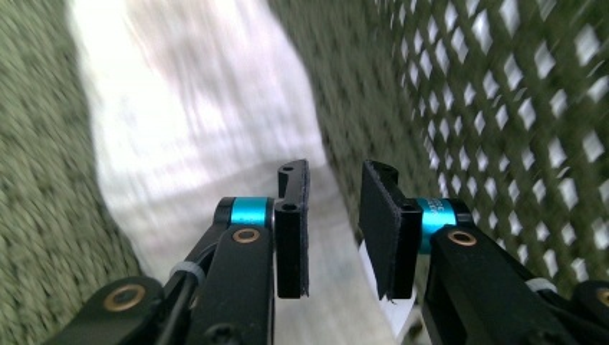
Relative to the camera, the cloth near column 187, row 122 sits at a depth of 12.7 centimeters.
Relative to the camera, the surface at column 208, row 78 sits at a depth of 13.0 centimeters.
Relative to the camera, the surface at column 92, row 88 sits at a depth of 12.0 centimeters.
Relative to the camera, the surface at column 408, row 189 sits at a depth of 14.7 centimeters.
Relative to the camera, the surface at column 275, row 122 sits at a depth of 13.5 centimeters.
Relative to the camera, the surface at column 20, row 115 sits at a depth of 11.4 centimeters.
Seen from the camera, the surface at column 104, row 263 lies at a depth of 11.8 centimeters.
